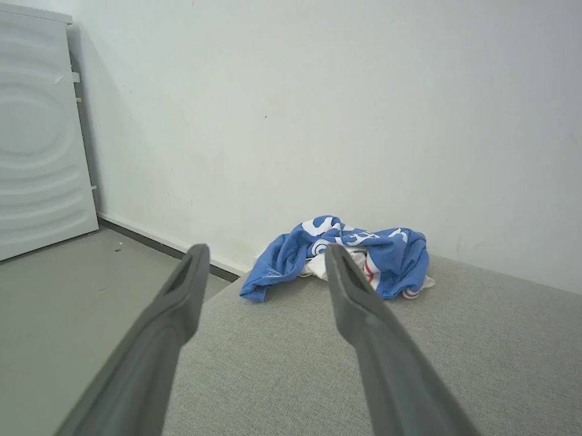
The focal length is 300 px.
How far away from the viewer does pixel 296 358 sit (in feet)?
1.039

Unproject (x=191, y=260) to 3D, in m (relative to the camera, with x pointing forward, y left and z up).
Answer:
(0.089, 0.030, -0.013)

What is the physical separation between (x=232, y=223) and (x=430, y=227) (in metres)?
0.609

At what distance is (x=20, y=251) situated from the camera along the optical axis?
1.136 meters

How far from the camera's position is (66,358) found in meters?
0.761

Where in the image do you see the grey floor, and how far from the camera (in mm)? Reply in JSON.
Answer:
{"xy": [12, 314], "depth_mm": 888}

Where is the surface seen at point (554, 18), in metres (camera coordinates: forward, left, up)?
(0.486, -0.441, 0.334)

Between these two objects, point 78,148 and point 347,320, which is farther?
point 78,148

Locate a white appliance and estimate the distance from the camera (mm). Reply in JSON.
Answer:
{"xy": [6, 134], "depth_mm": 991}

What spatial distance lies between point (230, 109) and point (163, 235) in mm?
658

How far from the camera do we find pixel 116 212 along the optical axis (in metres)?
1.402

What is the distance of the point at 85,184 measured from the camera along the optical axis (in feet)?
4.245

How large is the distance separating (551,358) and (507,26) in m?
0.539

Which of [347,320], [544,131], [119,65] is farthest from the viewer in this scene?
[119,65]

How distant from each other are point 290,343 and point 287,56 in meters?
0.675

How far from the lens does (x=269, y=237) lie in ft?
3.158

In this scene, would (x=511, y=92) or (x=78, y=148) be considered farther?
(x=78, y=148)

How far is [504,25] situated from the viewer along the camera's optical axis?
52.2 centimetres

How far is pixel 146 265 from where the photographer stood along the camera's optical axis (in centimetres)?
121.5
